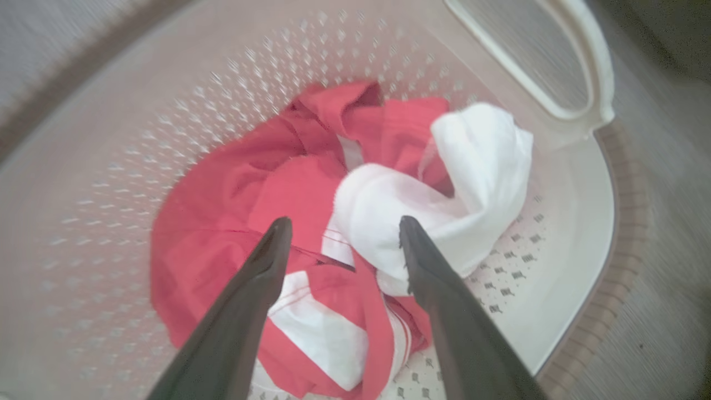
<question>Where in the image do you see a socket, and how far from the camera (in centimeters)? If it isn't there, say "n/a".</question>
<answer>n/a</answer>
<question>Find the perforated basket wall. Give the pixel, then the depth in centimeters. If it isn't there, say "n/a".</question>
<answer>[111, 138], 14 cm</answer>
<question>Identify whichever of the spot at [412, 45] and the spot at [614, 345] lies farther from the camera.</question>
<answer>The spot at [614, 345]</answer>
